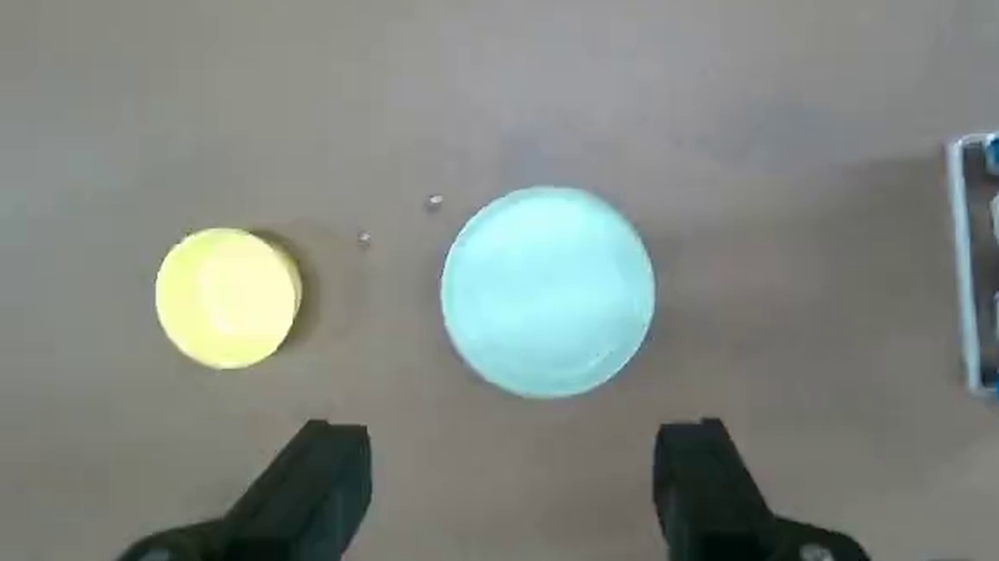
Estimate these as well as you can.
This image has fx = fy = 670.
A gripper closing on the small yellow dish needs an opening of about 117 mm.
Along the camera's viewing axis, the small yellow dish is 598 mm out.
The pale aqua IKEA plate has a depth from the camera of 598 mm.
